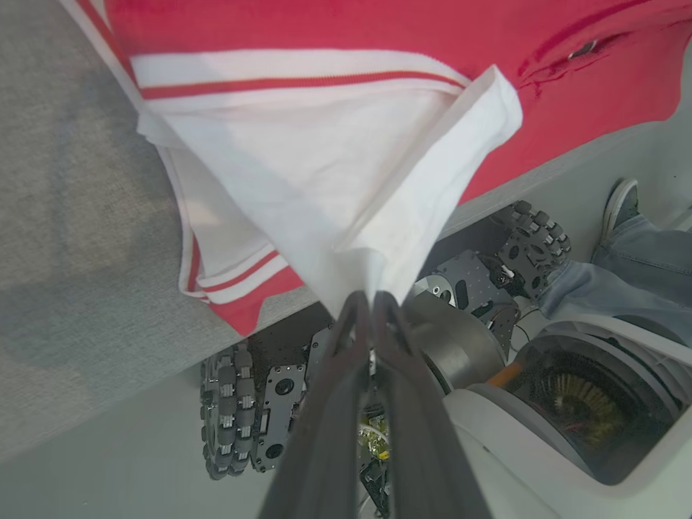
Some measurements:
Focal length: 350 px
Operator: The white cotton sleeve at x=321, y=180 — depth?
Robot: The camera is 14.4 cm from the white cotton sleeve at x=321, y=180.
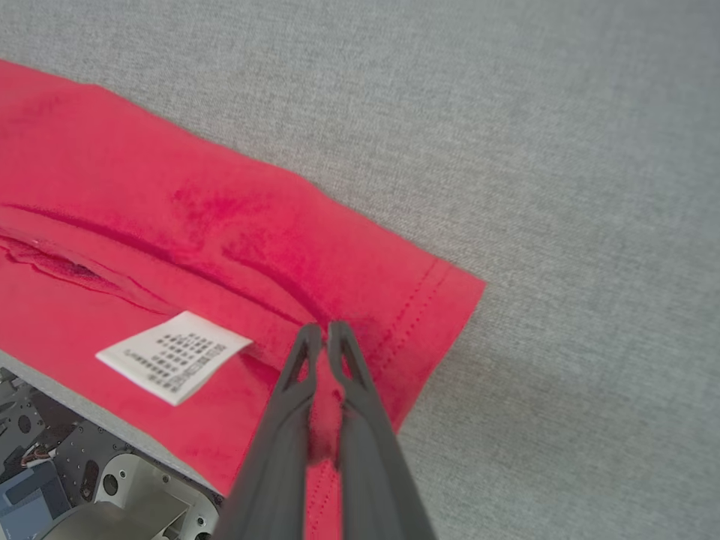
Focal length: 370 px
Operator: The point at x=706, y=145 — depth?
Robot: The camera is 11.6 cm from the point at x=706, y=145.
